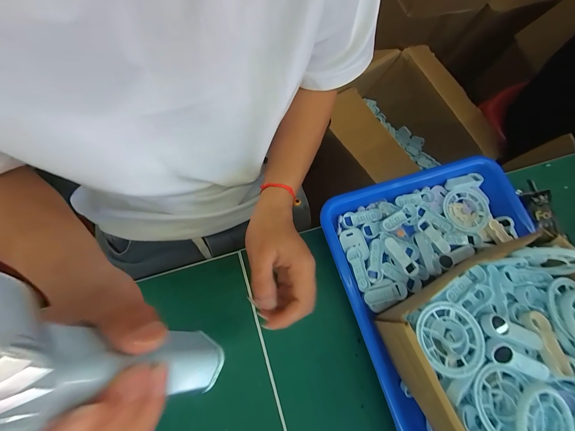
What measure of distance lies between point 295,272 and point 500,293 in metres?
0.195

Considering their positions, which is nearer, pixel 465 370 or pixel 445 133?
pixel 465 370

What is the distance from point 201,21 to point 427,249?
304mm

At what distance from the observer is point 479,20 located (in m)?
0.906

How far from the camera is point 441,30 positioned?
38.44 inches

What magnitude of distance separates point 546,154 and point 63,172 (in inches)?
33.06

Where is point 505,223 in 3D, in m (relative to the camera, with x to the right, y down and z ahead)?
(0.274, 0.010, 0.304)

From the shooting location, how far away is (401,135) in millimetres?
788

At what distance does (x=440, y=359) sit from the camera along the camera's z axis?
204mm

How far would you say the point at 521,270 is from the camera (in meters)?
0.241

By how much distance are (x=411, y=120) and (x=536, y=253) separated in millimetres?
644

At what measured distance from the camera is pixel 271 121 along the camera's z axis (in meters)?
0.237

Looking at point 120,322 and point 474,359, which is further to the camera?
point 474,359

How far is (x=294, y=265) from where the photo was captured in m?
0.221

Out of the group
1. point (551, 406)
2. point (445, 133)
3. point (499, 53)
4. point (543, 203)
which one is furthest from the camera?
point (499, 53)

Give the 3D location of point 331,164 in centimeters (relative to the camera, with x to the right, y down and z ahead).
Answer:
(9.2, -10.6, 50.6)

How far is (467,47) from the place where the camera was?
3.111 ft

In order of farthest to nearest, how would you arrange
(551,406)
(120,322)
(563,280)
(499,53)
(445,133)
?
1. (499,53)
2. (445,133)
3. (563,280)
4. (551,406)
5. (120,322)

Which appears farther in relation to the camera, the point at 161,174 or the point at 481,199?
the point at 481,199

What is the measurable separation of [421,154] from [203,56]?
2.528ft

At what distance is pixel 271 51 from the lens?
191 millimetres

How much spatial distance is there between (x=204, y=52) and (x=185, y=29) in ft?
0.059

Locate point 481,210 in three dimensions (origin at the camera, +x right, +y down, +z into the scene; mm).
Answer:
(249, -6, 311)
